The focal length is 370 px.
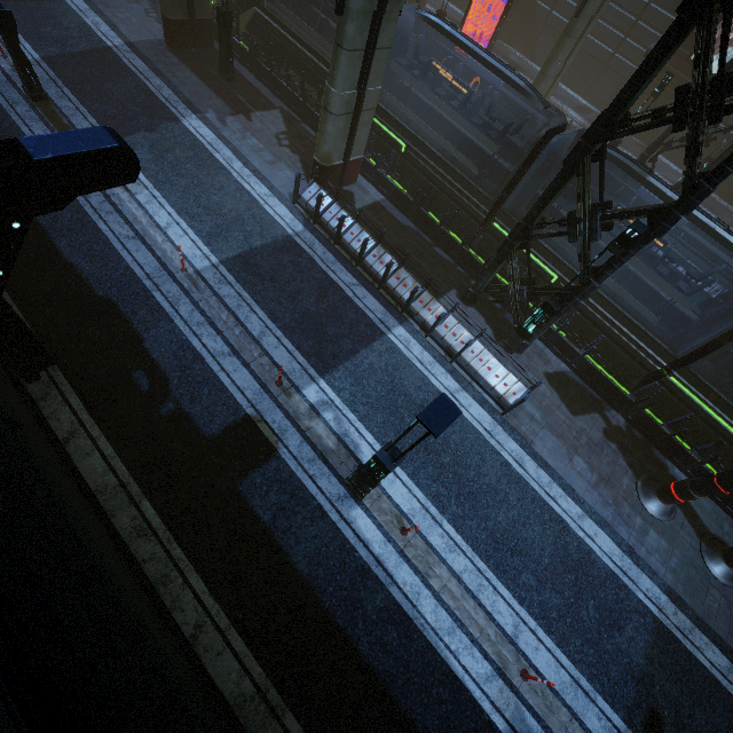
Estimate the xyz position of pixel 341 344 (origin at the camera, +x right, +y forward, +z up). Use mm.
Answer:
(-764, 11375, 693)

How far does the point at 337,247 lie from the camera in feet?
43.8

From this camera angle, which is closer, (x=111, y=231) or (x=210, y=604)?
(x=210, y=604)

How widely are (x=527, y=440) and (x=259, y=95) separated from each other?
18.7 m

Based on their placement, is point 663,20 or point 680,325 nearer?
point 680,325

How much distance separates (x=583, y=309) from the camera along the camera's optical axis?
44.7ft

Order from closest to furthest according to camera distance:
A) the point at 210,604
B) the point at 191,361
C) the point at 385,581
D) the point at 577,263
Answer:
the point at 210,604 → the point at 385,581 → the point at 191,361 → the point at 577,263

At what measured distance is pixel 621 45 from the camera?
26406 millimetres

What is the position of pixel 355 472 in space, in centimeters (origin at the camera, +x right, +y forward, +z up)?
(-26, 863, -250)

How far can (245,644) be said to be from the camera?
23.7 feet

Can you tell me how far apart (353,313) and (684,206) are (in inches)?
340

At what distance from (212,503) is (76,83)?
55.2ft

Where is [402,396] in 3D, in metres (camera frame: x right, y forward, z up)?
(1.09, 11.03, -0.91)

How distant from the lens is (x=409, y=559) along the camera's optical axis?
348 inches

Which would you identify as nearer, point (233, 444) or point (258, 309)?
point (233, 444)

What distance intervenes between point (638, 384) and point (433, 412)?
13.7m

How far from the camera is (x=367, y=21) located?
1045cm

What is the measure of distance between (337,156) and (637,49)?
27.8m

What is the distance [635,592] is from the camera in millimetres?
9969

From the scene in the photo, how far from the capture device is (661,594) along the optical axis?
1014cm

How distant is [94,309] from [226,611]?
8159mm

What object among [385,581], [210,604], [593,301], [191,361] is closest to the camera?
[210,604]

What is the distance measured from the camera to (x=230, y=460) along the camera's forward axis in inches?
347
